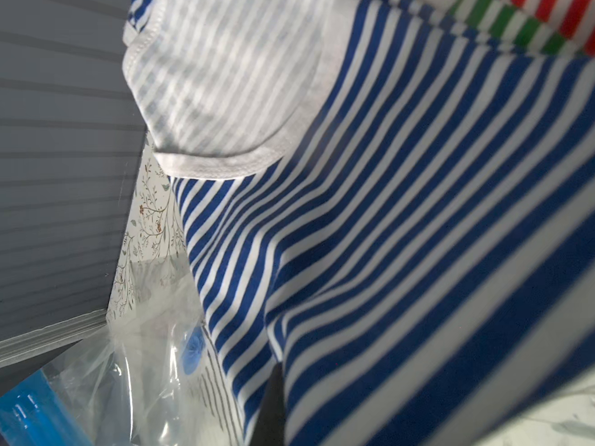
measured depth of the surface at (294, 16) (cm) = 15.0
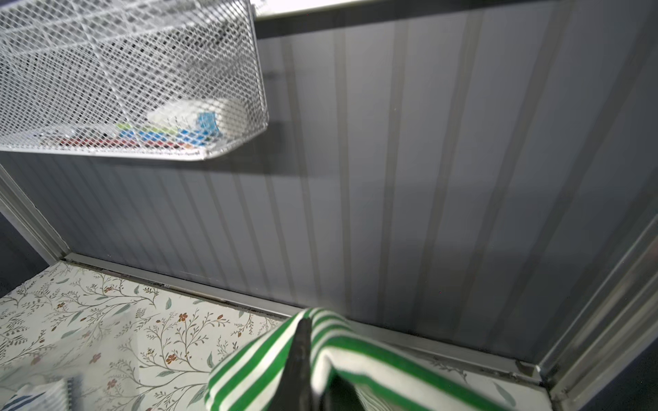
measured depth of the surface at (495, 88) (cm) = 20.8
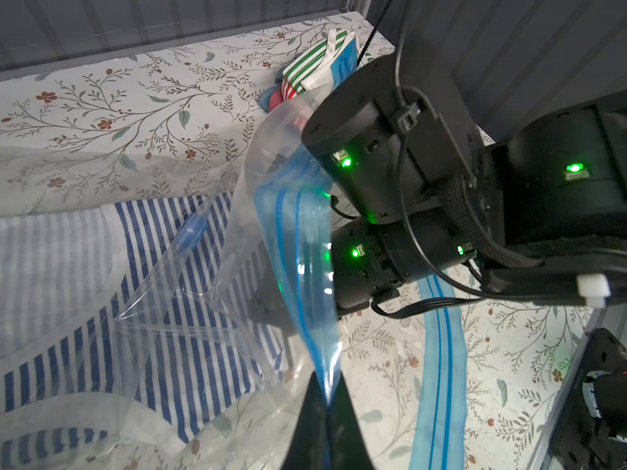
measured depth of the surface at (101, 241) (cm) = 28.2
